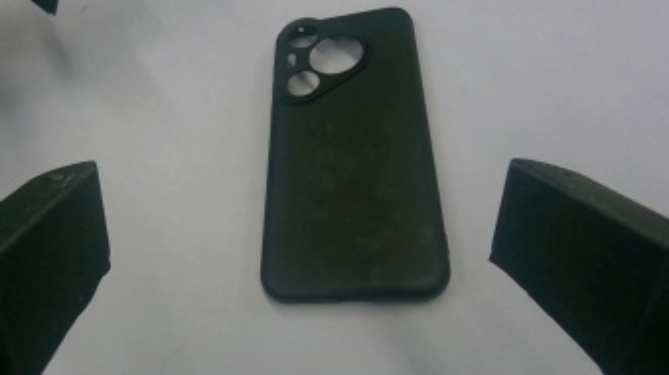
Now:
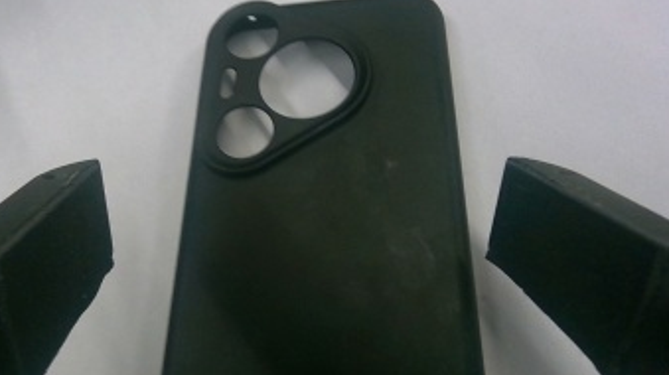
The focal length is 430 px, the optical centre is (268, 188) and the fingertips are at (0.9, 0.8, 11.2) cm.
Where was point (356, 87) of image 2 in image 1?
[363, 56]
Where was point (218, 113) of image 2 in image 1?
[286, 76]
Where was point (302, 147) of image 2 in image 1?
[333, 88]
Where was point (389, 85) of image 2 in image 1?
[381, 54]
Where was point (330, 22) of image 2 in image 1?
[347, 26]
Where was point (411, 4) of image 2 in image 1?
[393, 13]
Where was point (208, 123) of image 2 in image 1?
[281, 80]
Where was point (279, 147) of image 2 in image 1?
[320, 88]
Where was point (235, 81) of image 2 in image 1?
[296, 59]
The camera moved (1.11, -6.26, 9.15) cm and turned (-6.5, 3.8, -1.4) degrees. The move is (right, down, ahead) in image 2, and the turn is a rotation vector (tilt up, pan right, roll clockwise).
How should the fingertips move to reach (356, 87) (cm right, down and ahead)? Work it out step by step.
Same point in image 1: (363, 56)
Lens distortion: small
Without the rotation = (363, 56) rotated by (6.5, -3.8, 1.4) degrees = (341, 5)
Shift in y = 5 - 87 = -82 px
Pixels from centre = 5 - 188 = -183 px
Depth = (focal length × move down - pixels from centre × move ahead) / shift = (430 × (-6.26) - (-183) × 9.15) / (-82) = (-2691.8 - (-1674.45)) / (-82) = -1017.35 / (-82) = 12.4 cm
Right of the camera = (x - centre x) × depth / focal length = (356 - 268) × 12.4 / 430 = 2.5 cm
Down from the camera = (y - centre y) × depth / focal length = (87 - 188) × 12.4 / 430 = -2.9 cm
From the fingertips = (right, down, depth) - fingertips = (2.5, -2.9, 12.4) - (0.9, 0.8, 11.2) = (1.6, -3.7, 1.2) cm
Would closing now pinch that exact spot? no
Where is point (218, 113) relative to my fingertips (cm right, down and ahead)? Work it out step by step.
Same point in image 1: (286, 76)
Lens distortion: small
Without the rotation = (286, 76) rotated by (6.5, -3.8, 1.4) degrees = (261, 22)
Shift in y = 22 - 113 = -91 px
Pixels from centre = 22 - 188 = -166 px
Depth = (focal length × move down - pixels from centre × move ahead) / shift = (430 × (-6.26) - (-166) × 9.15) / (-91) = (-2691.8 - (-1518.9)) / (-91) = -1172.9 / (-91) = 12.9 cm
Right of the camera = (x - centre x) × depth / focal length = (218 - 268) × 12.9 / 430 = -1.5 cm
Down from the camera = (y - centre y) × depth / focal length = (113 - 188) × 12.9 / 430 = -2.2 cm
From the fingertips = (right, down, depth) - fingertips = (-1.5, -2.2, 12.9) - (0.9, 0.8, 11.2) = (-2.4, -3.0, 1.7) cm
Would closing now pinch that exact spot? no
